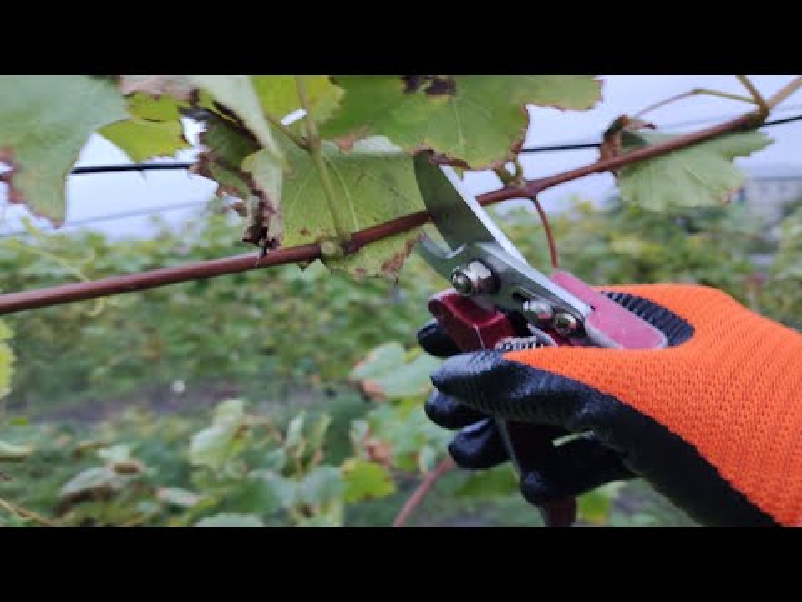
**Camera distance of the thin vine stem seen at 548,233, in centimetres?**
Approximately 55.3 cm.

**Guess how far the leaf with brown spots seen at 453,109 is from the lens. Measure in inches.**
About 17.6 in from the camera.

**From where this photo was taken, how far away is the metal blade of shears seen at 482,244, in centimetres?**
It's about 52.0 cm away.

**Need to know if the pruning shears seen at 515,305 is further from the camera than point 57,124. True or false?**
True.

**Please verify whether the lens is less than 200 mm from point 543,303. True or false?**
False.

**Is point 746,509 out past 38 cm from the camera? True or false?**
True.

